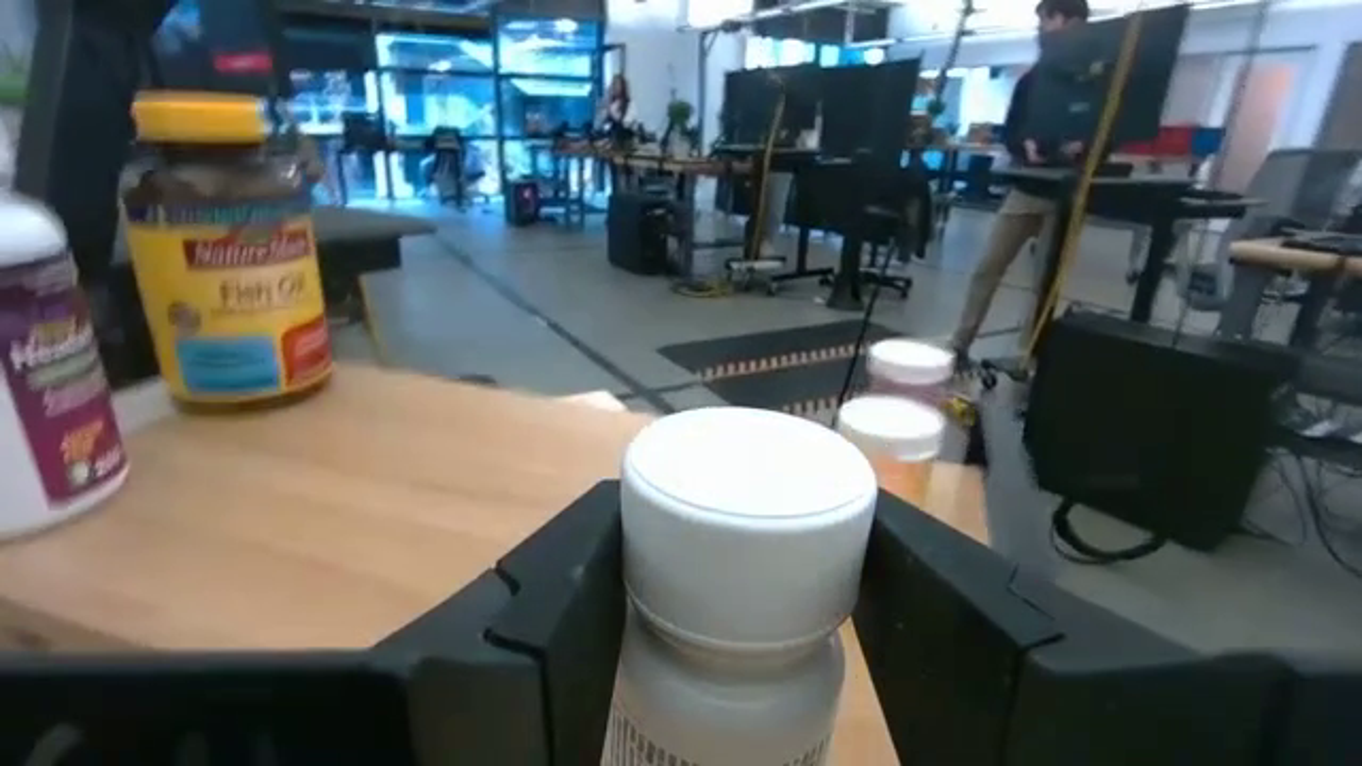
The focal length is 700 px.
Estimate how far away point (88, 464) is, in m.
0.234
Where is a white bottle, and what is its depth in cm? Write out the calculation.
Location: (750, 486)
Opposite edges: (625, 583), (855, 599)
Size in pixels = √((855 − 625)² + (599 − 583)²) = 231 px
Physical size ≈ 2.9 cm
Distance = focal length × physical size / size in pixels = 700 × 2.9 / 231 = 8.8 cm
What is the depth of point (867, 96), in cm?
371.1
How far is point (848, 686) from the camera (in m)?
0.180
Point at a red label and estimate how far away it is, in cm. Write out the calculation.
Location: (305, 339)
Opposite edges: (302, 326), (309, 379)
Size in pixels = √((309 − 302)² + (379 − 326)²) = 53 px
Physical size ≈ 2.5 cm
Distance = focal length × physical size / size in pixels = 700 × 2.5 / 53 = 33.0 cm
